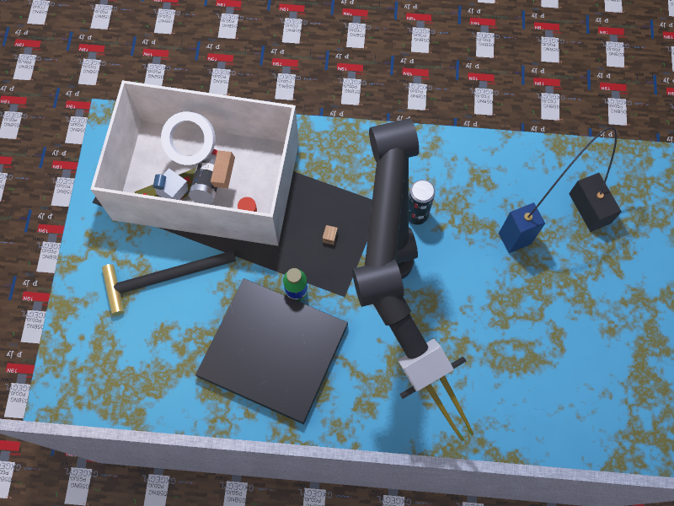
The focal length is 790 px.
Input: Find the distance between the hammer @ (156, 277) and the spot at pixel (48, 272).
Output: 0.84m.
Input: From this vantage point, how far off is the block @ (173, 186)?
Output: 1.70m.
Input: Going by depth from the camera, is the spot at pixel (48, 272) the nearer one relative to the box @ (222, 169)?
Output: No.
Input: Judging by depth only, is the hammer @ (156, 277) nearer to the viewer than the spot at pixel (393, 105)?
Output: Yes.
